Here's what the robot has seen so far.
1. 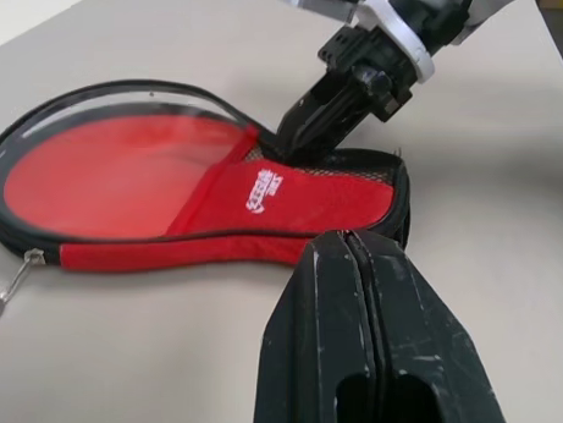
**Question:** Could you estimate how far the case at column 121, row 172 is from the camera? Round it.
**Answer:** about 32 centimeters

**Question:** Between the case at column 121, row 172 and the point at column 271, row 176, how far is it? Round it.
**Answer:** about 11 centimeters

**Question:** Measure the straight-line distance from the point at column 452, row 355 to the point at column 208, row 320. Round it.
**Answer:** about 19 centimeters

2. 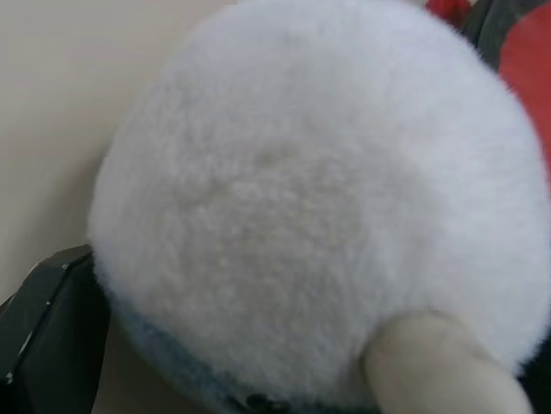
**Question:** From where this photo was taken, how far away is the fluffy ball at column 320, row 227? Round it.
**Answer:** about 6 centimeters

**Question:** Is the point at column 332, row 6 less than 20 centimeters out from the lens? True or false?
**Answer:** true

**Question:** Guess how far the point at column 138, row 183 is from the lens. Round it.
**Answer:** about 7 centimeters

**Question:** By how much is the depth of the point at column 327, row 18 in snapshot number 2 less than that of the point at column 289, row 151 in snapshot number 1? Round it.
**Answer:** 25 centimeters

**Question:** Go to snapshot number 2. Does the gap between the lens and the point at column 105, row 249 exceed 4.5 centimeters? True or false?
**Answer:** true

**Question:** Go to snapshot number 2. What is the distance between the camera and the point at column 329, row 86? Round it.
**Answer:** about 6 centimeters

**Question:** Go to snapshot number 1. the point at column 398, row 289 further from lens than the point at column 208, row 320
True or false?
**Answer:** false

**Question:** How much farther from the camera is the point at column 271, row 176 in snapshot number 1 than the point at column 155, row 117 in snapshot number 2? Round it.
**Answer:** 22 centimeters

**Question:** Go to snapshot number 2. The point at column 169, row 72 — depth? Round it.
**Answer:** about 7 centimeters

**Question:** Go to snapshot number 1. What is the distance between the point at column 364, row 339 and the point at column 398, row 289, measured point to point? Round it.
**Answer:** about 1 centimeter

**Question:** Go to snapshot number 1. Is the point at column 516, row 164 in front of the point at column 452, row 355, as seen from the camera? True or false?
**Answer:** false

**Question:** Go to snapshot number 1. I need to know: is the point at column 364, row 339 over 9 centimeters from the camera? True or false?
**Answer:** false

